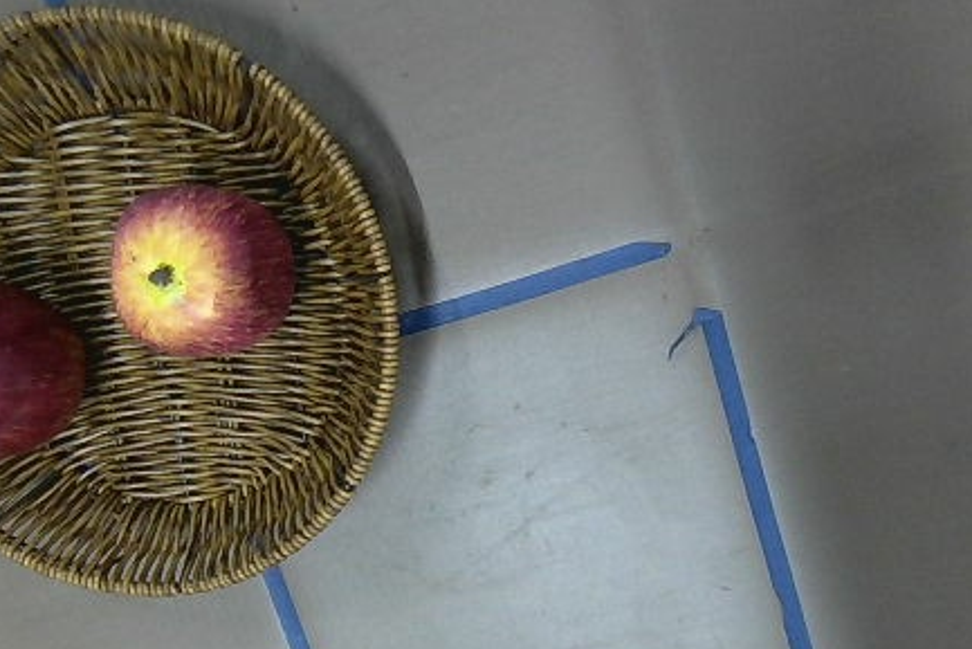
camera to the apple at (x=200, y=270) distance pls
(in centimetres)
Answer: Approx. 40.3 centimeters
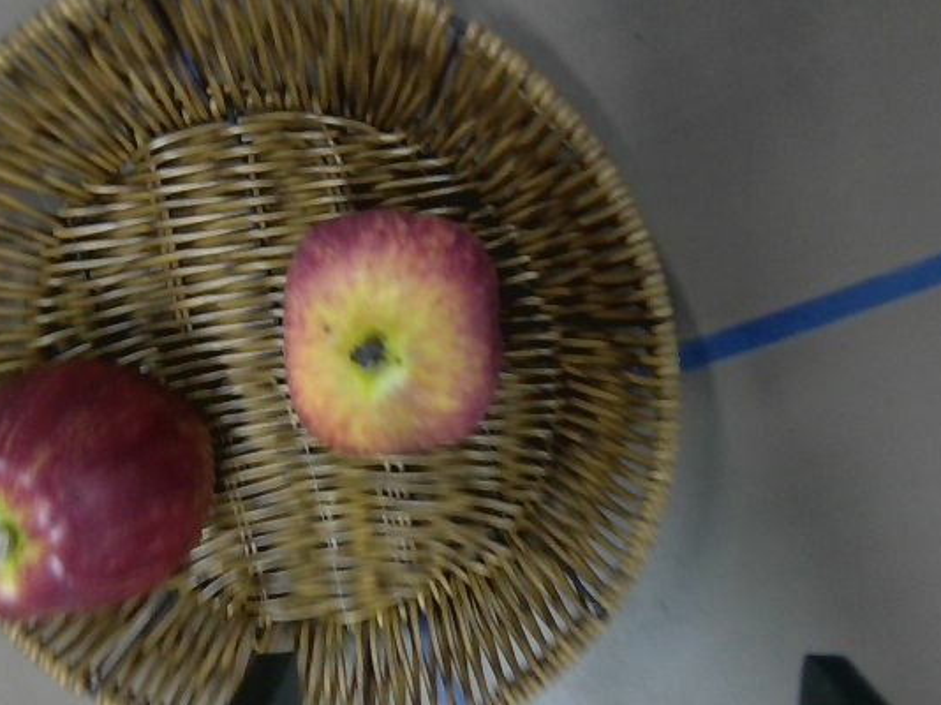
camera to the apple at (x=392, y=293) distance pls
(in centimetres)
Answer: Approx. 22.3 centimeters
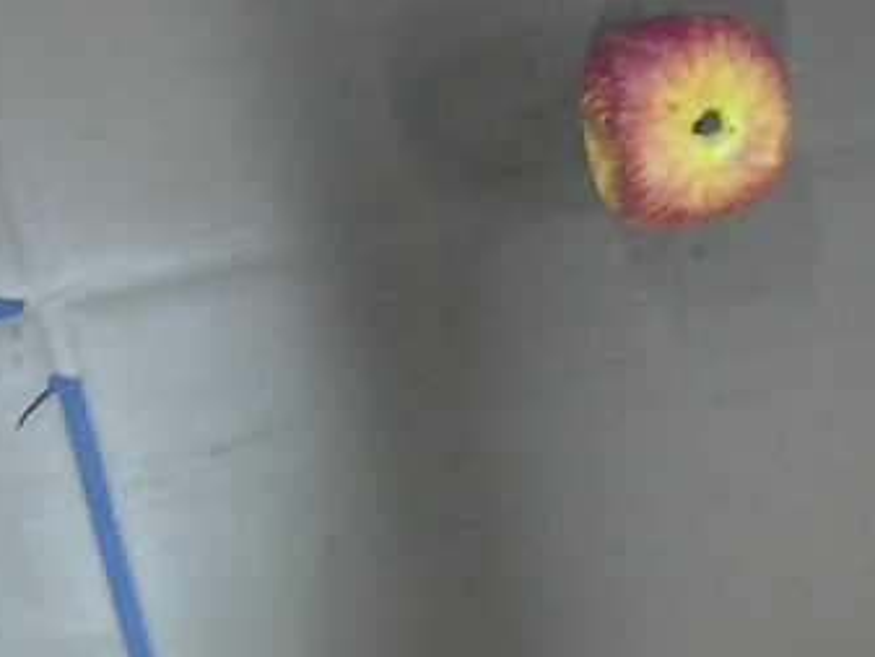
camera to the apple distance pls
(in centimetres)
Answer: Approx. 37.5 centimeters
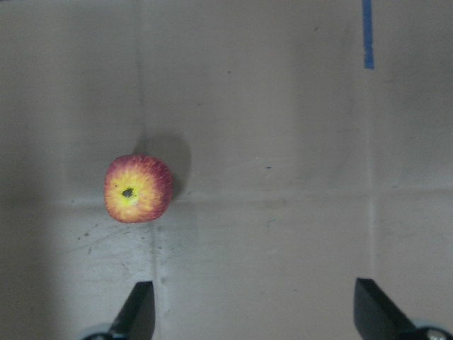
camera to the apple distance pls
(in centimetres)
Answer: Approx. 30.7 centimeters
